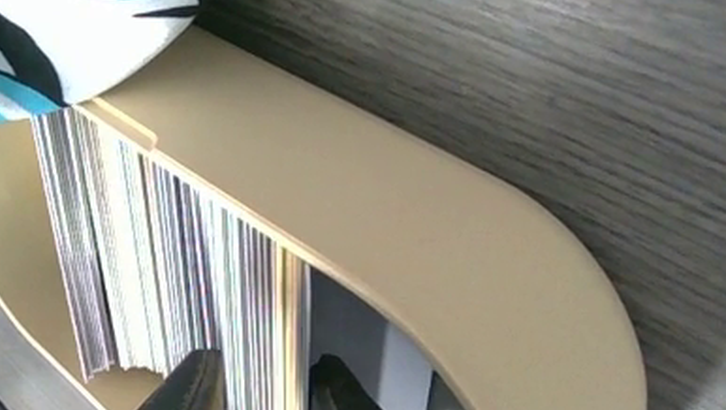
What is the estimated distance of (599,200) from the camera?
0.132 m

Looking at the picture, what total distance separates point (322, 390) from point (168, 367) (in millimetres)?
91

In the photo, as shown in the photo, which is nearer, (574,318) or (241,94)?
(574,318)

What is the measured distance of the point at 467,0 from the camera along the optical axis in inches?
5.26

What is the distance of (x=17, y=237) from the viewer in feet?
0.765

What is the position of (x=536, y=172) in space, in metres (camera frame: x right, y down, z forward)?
(0.028, -0.005, 0.138)

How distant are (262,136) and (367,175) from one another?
0.020m

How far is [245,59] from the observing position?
0.161 meters

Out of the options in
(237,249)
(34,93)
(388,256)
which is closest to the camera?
(388,256)

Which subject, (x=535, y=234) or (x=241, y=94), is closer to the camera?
(x=535, y=234)

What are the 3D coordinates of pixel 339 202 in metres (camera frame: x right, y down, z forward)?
(-0.004, 0.000, 0.124)

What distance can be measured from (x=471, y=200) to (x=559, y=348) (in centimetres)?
2.7

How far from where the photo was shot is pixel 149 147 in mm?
133

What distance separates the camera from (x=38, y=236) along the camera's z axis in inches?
9.29

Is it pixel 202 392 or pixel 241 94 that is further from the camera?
pixel 241 94

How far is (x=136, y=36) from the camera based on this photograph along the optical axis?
0.134 m

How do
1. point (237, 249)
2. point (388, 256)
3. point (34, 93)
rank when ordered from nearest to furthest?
point (388, 256)
point (34, 93)
point (237, 249)

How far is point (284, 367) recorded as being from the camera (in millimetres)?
169

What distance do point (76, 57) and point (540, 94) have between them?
0.250 feet

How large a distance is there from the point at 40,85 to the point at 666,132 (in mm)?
101

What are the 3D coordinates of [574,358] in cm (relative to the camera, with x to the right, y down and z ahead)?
(3.0, 2.2, 11.8)

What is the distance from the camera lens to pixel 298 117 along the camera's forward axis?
14.4 cm
